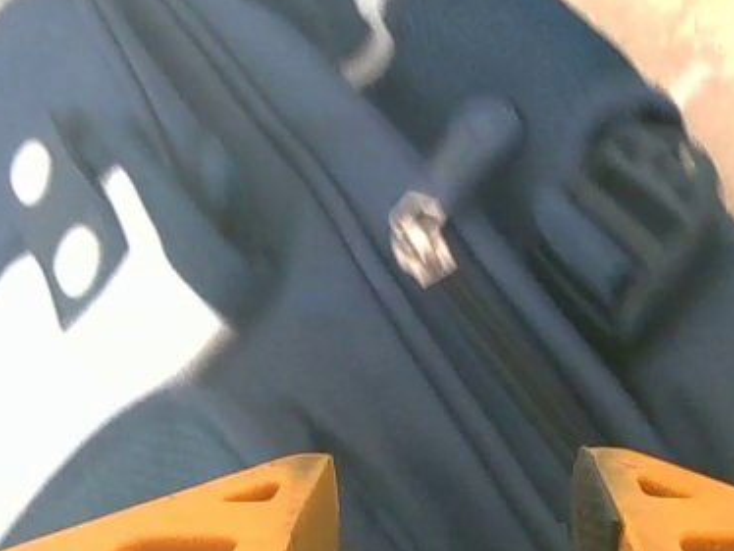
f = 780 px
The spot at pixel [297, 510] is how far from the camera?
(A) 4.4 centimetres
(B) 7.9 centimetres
B
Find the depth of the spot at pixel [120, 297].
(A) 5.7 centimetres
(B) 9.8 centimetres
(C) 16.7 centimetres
C
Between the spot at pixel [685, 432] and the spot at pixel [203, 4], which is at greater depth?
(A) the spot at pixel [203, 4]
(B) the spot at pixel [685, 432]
A
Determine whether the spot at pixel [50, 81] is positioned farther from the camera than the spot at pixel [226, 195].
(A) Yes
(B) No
A
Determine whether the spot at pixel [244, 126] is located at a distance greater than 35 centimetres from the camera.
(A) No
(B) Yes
A
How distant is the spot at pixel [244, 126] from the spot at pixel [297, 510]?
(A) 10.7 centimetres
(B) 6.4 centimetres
A
